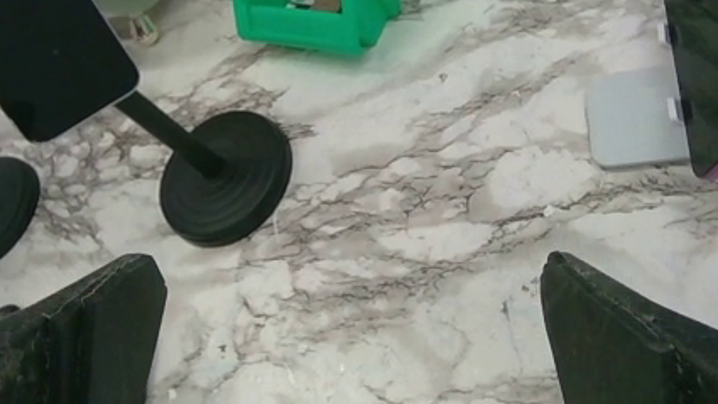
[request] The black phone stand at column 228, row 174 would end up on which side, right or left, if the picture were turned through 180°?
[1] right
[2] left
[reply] 1
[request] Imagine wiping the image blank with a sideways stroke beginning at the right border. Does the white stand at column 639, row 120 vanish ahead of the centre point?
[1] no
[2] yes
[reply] 2
